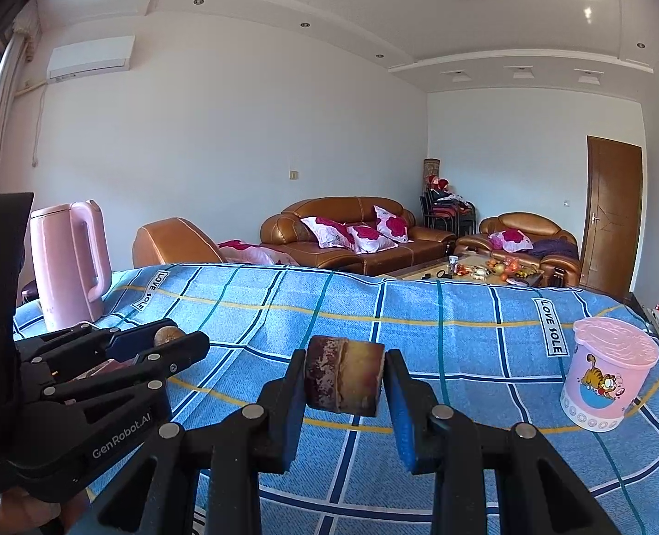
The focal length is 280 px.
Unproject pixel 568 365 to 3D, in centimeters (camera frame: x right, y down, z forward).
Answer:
(27.9, 11.1, 22.8)

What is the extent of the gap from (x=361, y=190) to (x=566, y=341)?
330.3 centimetres

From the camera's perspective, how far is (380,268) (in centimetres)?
237.2

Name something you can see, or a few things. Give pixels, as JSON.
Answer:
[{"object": "pink cartoon cup", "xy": [611, 372]}]

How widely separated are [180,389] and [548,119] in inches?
178.36

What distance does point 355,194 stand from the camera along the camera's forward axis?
3339mm

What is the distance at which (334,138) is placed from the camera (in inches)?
118.04

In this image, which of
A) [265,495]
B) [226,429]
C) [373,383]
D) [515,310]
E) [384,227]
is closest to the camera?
[226,429]

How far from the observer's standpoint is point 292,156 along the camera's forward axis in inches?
106.81

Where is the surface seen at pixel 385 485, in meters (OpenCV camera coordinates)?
(0.035, 0.143, 0.143)

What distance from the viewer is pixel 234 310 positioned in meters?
0.39

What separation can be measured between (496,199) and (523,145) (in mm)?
938

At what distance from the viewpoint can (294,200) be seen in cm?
283.7

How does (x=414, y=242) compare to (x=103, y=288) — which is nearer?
(x=103, y=288)

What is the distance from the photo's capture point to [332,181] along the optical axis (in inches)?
121.70

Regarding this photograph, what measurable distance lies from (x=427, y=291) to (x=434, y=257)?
2.77m

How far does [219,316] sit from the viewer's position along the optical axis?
0.38 m

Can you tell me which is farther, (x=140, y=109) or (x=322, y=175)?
(x=322, y=175)
